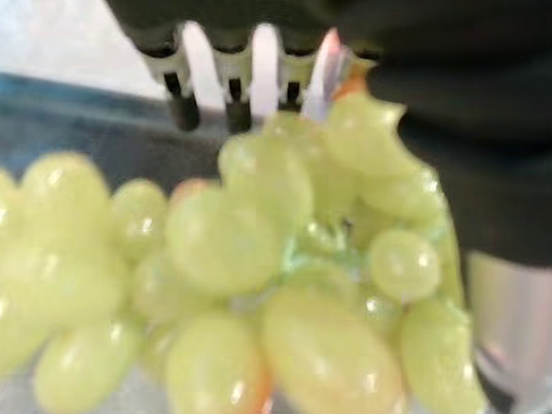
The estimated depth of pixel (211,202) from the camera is 8.9 centimetres.
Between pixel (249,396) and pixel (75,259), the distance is 6.0 centimetres.
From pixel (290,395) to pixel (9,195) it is 10.4 centimetres.
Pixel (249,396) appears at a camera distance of 8.0 centimetres.
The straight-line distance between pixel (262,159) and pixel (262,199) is 1.2 centimetres.
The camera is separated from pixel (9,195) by 11.0 centimetres.
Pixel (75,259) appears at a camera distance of 9.7 centimetres.
